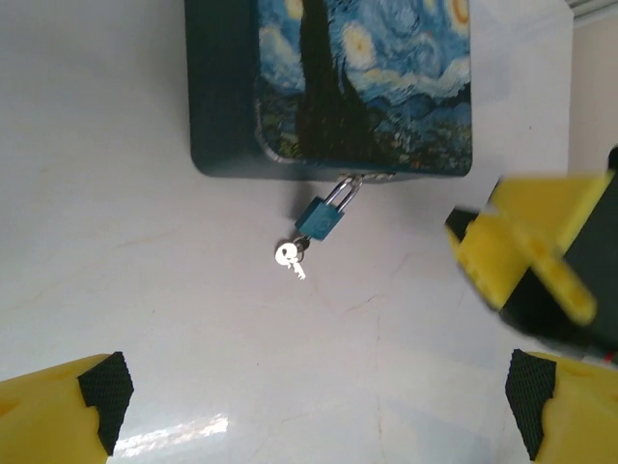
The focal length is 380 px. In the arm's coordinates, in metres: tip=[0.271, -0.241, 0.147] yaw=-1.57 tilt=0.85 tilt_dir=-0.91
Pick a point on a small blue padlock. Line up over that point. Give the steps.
Small blue padlock: pixel (321, 217)
Going straight down, the gripper lands at: (142, 308)
Gap right in the image ~ 0.101 m
Gap up in the image ~ 0.049 m
Image right, in the arm's axes = (cos(yaw), sin(yaw)) = (cos(-1.57), sin(-1.57)) = (0.001, -1.000)
Image up, in the arm's axes = (-sin(yaw), cos(yaw)) = (1.000, 0.001)
Move = gap right * image right + gap up * image up = 0.101 * (0.001, -1.000) + 0.049 * (1.000, 0.001) = (0.049, -0.101) m
Goal = tip + move = (0.271, -0.241) + (0.049, -0.101) = (0.320, -0.342) m
Distance to move = sqrt(0.049**2 + (-0.101)**2) = 0.112 m
Lined up before moving (within 0.02 m)? 0.112 >= 0.02, so no
